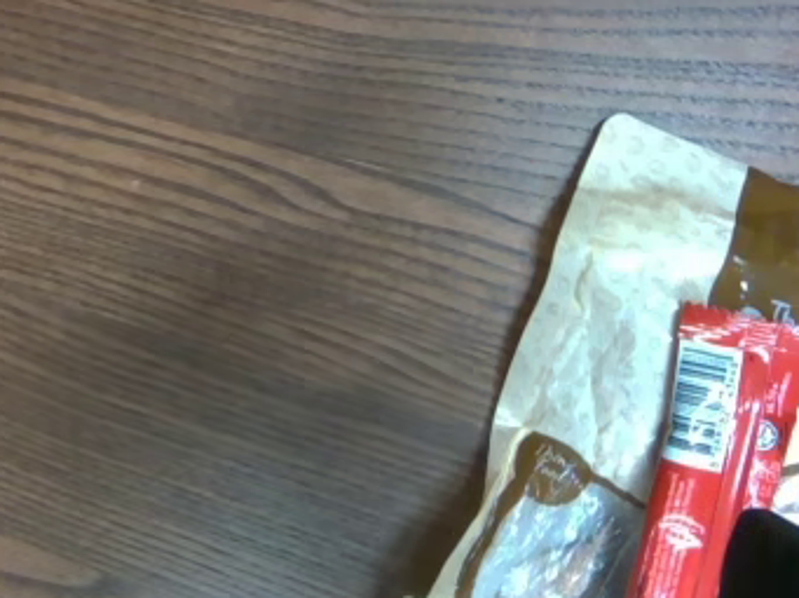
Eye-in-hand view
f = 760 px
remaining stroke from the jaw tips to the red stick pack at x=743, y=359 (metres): 0.10
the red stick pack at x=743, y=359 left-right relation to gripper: right
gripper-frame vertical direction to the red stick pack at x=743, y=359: down
